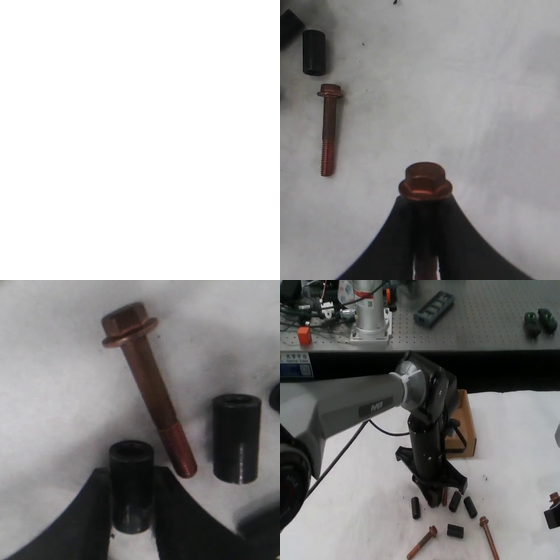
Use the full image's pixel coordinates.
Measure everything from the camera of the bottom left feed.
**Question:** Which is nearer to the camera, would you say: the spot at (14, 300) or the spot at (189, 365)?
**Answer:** The spot at (14, 300).

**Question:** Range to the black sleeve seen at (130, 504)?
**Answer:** 10.7 centimetres.

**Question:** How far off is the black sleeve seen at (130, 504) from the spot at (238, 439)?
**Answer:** 4.7 centimetres.

